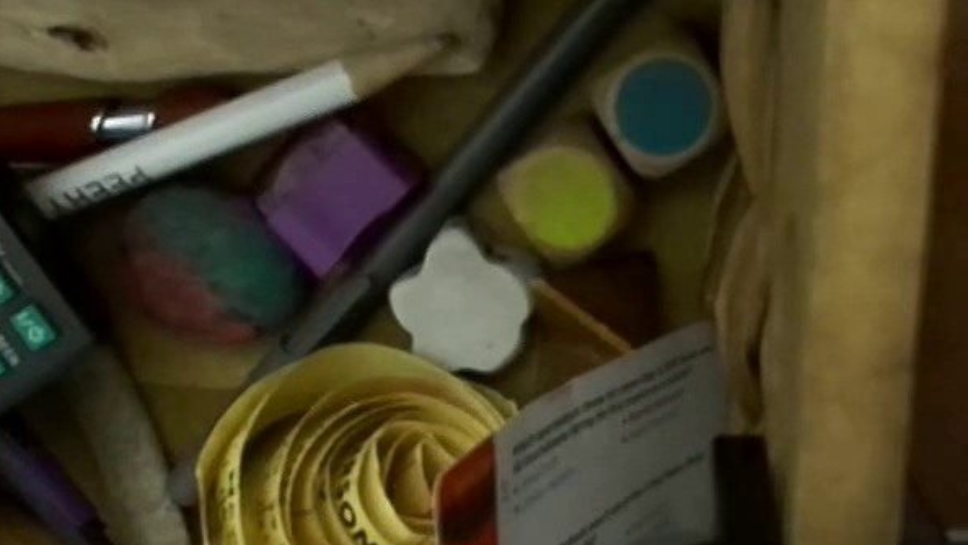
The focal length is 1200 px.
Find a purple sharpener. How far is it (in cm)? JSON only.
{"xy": [343, 178], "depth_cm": 21.7}
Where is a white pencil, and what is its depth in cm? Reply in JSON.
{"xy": [336, 85], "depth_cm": 21.2}
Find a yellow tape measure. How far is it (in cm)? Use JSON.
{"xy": [336, 439], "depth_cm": 20.9}
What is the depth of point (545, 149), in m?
0.217
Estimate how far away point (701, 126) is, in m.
0.214
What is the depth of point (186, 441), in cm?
23.7
